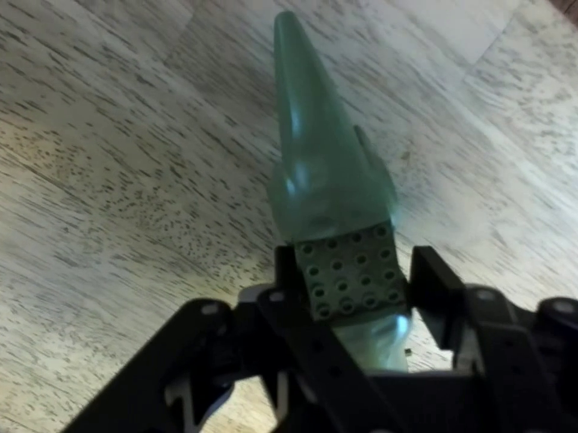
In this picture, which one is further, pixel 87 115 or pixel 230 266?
pixel 230 266

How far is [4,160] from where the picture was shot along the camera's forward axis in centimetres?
17.6

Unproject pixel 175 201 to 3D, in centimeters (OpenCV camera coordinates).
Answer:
(-4.8, -0.6, 18.6)

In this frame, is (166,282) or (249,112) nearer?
(249,112)

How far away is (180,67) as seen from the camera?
169 mm

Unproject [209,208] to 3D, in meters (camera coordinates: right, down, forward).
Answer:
(-0.034, -0.003, 0.188)

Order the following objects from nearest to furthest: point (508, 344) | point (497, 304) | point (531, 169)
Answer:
point (508, 344), point (497, 304), point (531, 169)

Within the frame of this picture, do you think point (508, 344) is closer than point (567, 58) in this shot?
Yes

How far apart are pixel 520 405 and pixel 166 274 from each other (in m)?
0.153

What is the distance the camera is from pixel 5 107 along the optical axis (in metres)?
0.170

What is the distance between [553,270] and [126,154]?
0.196 metres

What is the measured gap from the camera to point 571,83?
18.0 cm

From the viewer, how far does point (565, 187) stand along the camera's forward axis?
194 millimetres

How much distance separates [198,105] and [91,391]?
15.1 cm

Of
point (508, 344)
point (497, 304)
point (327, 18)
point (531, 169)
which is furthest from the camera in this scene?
point (531, 169)

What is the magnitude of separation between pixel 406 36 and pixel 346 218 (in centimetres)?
8.1

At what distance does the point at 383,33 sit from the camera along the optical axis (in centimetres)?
17.0

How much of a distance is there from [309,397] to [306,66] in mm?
103

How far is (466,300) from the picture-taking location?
4.90 inches

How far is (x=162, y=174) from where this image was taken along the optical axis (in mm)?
182

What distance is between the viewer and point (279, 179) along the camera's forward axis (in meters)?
0.147

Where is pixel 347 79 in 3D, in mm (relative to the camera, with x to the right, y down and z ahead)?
(23, -54, 174)

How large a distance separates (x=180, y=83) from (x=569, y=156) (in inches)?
6.43
